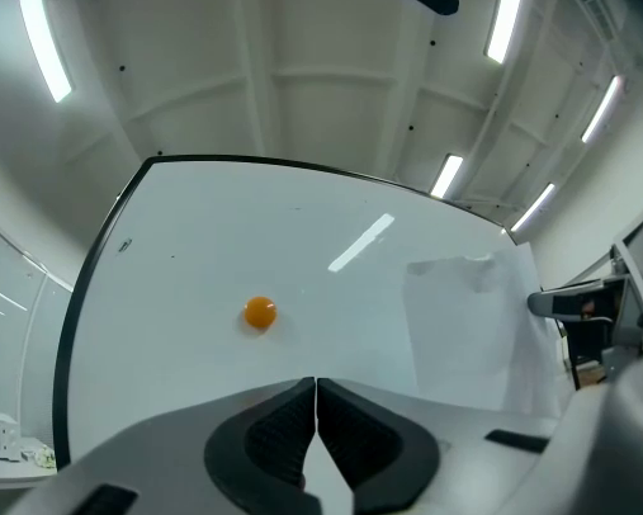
farther of pixel (193, 222) and pixel (246, 114):
Pixel (246, 114).
pixel (377, 274) compared to pixel (414, 149), nearer:
Pixel (377, 274).
camera depth of pixel (473, 377):
18.9 centimetres.
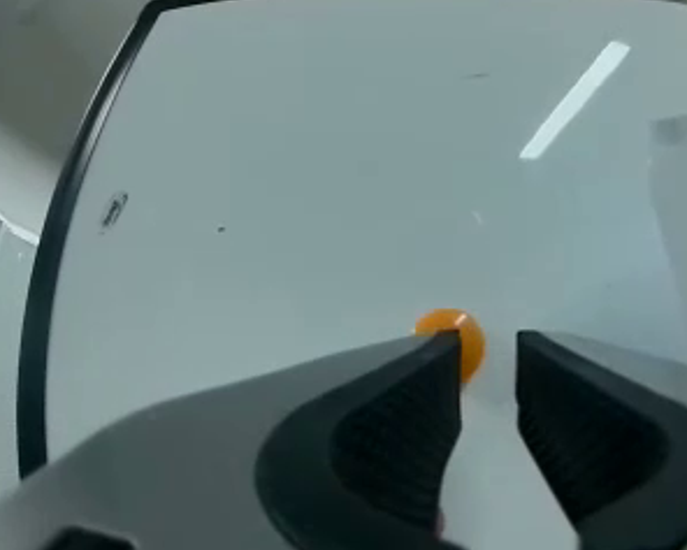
pixel (335, 96) compared to pixel (449, 207), nearer:
Pixel (449, 207).
camera depth of pixel (418, 233):
16.0 centimetres.
